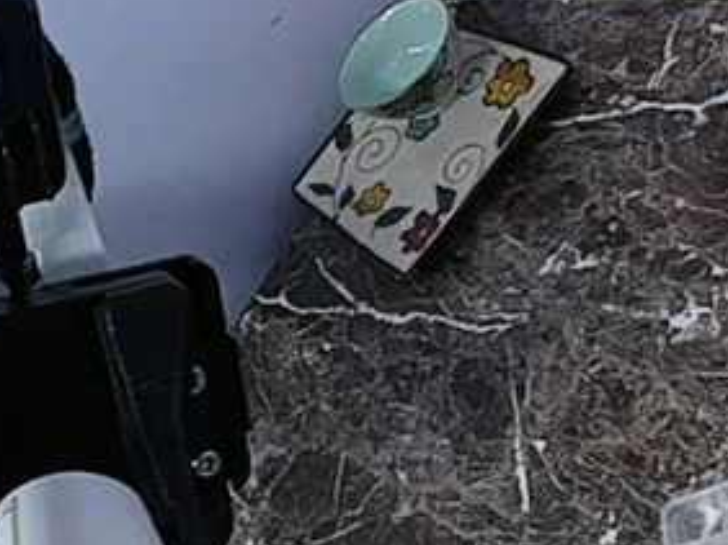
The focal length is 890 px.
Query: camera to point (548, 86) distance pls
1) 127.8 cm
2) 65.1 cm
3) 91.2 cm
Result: 2
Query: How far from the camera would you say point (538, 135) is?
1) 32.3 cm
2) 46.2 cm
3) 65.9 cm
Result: 3
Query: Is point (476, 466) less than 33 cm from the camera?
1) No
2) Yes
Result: 1
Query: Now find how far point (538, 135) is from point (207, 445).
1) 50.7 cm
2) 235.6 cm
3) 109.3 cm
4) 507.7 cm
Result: 1
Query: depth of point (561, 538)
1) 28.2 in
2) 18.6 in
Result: 2
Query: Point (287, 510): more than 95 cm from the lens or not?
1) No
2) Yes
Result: 1
